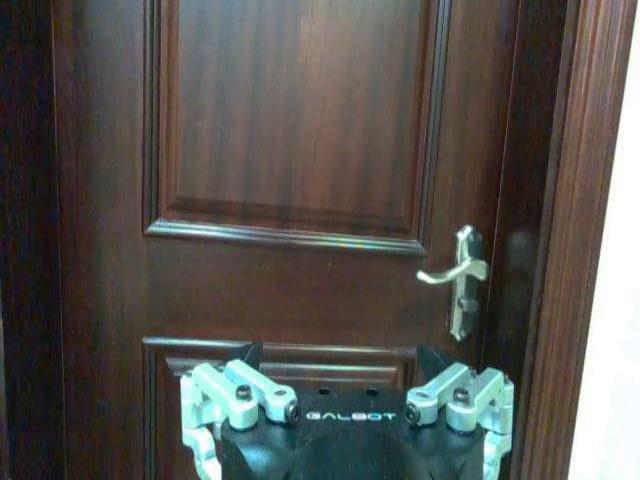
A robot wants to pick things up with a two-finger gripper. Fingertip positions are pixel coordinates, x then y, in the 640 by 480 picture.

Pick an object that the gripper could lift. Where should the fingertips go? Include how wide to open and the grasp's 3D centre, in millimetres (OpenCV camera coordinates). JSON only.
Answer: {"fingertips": [[447, 250], [448, 285]], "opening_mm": 43, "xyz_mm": [201, 28, 526]}

